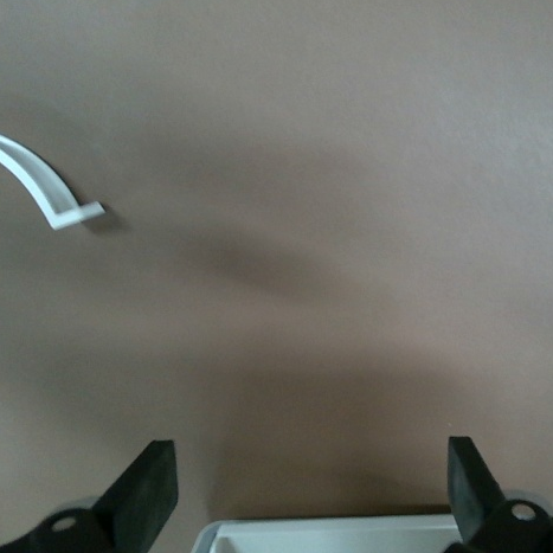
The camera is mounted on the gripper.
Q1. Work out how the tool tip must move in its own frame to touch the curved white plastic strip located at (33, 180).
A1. 19.0cm left, 11.1cm up and 13.9cm forward

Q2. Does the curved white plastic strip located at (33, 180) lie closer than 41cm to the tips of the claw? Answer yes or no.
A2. Yes

